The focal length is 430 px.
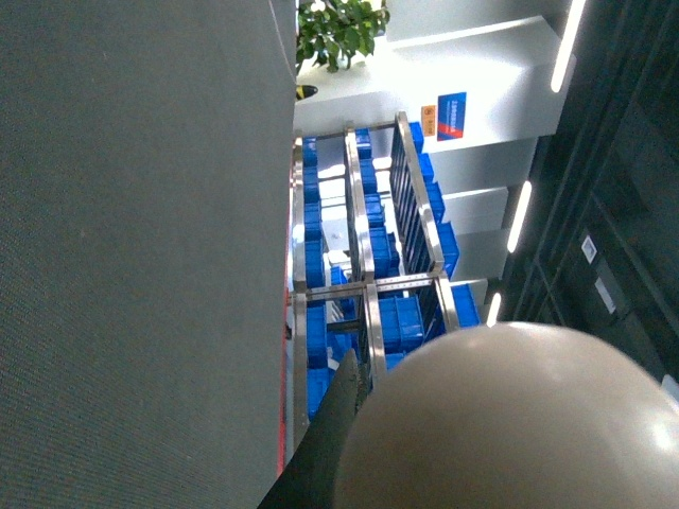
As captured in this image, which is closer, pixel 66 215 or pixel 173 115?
pixel 66 215

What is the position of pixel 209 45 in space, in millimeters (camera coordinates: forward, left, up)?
(563, 185, 292)

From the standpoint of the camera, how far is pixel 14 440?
0.677 feet

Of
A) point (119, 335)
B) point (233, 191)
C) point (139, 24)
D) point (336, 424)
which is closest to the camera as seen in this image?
point (336, 424)

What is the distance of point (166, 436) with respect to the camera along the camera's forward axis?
346 millimetres

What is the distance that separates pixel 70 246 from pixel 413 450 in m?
0.260

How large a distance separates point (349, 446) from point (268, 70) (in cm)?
96.8

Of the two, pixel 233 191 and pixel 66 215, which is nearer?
pixel 66 215

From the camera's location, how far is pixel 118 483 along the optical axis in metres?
0.280

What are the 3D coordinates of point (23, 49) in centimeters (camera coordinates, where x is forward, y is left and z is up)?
(23.7, 18.1, 12.1)

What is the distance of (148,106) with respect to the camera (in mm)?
375

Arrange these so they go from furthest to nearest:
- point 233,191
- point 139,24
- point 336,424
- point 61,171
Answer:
point 233,191 → point 139,24 → point 61,171 → point 336,424

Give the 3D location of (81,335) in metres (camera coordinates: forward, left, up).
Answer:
(0.258, 0.163, -0.043)

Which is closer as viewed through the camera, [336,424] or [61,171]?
[336,424]

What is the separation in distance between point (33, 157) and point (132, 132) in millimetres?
117

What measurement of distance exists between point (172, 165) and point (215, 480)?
0.323m

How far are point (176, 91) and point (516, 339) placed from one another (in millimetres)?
459

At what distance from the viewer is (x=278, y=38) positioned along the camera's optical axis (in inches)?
42.12

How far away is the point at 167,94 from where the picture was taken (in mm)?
416

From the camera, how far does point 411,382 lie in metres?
0.084

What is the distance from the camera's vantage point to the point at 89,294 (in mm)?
269

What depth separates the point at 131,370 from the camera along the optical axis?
30.6cm

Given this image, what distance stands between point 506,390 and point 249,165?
687 millimetres
